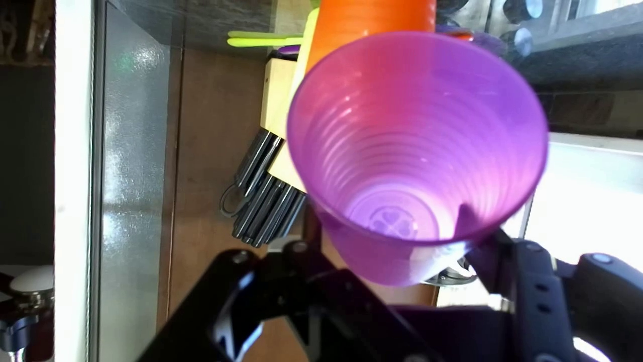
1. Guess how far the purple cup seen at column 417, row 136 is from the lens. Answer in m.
Approx. 0.178 metres
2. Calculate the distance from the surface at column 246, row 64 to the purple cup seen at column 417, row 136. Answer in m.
Approx. 0.571 metres
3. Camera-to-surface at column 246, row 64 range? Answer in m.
Approx. 0.680 metres
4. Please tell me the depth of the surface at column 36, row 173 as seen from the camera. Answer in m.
Approx. 2.810 metres
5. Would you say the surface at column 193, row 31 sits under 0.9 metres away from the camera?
Yes
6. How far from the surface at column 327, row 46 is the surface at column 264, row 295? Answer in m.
Approx. 0.136 metres
